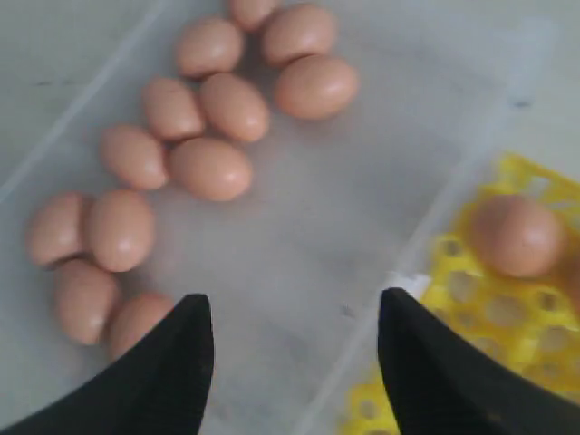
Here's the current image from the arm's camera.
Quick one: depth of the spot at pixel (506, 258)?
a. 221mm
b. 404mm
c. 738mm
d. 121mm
a
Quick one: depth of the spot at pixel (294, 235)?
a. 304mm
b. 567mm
a
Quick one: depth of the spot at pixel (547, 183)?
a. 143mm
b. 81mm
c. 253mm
c
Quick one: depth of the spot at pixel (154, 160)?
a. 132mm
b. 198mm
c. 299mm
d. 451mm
c
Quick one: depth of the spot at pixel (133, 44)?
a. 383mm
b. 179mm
a
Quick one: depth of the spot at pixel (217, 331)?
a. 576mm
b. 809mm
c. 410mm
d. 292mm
d
